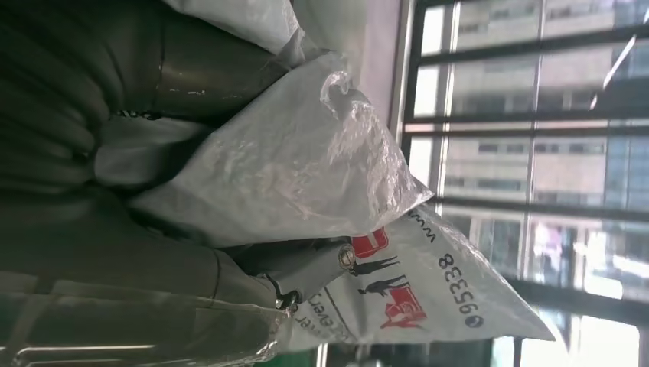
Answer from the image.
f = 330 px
**How long would a straight line from point (648, 193) to point (616, 345) be in feet? Just the number.**
3.2

**How long would a straight line from point (585, 323) to point (614, 314) be in feet? Just the number.**
0.6

**How long would a straight line from point (647, 212) to point (337, 25) be in feet? Just the number.**
8.3

**which is deeper point (648, 193) or point (337, 25)**
point (648, 193)

**Depth to point (616, 345), please. Give it in feet. Just the number.**
6.7

**Along the viewing direction, how far away is point (614, 314) in feet? Just the number.**
6.7

